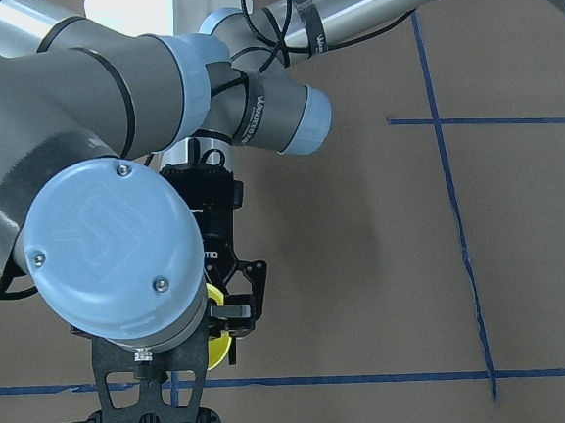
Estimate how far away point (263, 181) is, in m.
0.965
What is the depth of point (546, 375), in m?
0.857
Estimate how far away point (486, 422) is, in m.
0.836
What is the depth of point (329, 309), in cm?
88.6
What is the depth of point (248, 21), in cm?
79.3
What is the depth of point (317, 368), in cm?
85.1
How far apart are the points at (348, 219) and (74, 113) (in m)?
0.637
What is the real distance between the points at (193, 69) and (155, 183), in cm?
19.7
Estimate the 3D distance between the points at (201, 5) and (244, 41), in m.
0.296
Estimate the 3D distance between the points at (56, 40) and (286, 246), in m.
0.534
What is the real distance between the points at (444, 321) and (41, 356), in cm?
52.1
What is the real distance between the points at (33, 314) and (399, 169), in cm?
55.1
